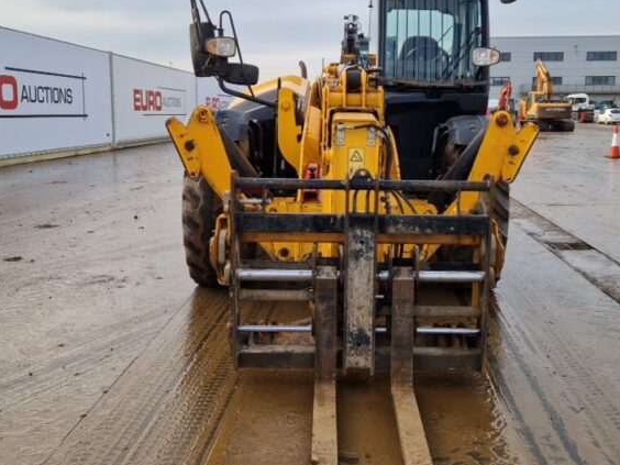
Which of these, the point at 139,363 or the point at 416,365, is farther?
the point at 139,363

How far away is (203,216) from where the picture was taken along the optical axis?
5694 mm

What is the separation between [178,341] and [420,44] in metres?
3.66

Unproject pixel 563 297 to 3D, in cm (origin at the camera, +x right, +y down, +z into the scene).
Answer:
(221, 57, 579)

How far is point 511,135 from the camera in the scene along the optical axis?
4543 mm

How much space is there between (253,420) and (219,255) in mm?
1015

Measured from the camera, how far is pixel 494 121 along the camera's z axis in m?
4.50

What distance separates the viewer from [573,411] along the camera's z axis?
3638mm

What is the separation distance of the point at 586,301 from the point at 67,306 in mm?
4317

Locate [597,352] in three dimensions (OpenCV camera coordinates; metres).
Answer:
(1.96, 0.82, 4.51)

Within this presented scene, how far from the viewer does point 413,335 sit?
146 inches

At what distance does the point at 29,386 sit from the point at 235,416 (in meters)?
1.33

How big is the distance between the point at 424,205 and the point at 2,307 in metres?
3.46

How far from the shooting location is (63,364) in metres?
4.40

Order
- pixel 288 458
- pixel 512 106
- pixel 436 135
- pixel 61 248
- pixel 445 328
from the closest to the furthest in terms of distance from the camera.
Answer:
1. pixel 288 458
2. pixel 445 328
3. pixel 436 135
4. pixel 61 248
5. pixel 512 106

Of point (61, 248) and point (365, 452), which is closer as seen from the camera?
point (365, 452)

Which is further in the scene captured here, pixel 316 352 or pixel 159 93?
pixel 159 93

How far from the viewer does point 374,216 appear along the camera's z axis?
11.9 feet

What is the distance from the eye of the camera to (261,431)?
345 cm

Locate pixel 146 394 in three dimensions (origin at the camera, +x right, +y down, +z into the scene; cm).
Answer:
(-93, 92, 392)

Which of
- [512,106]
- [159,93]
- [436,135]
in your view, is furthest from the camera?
[512,106]

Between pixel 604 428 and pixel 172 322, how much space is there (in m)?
3.11

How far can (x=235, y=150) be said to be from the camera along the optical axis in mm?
5140
